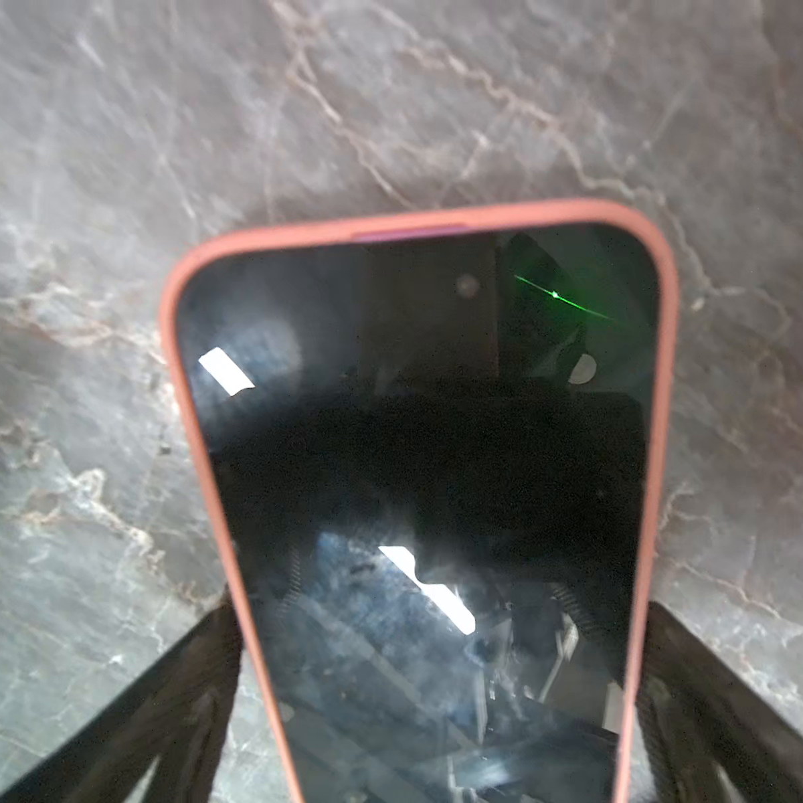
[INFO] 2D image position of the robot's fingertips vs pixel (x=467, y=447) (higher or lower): lower
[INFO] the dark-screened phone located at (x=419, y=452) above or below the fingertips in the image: above
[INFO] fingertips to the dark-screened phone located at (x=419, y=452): 4.5 centimetres
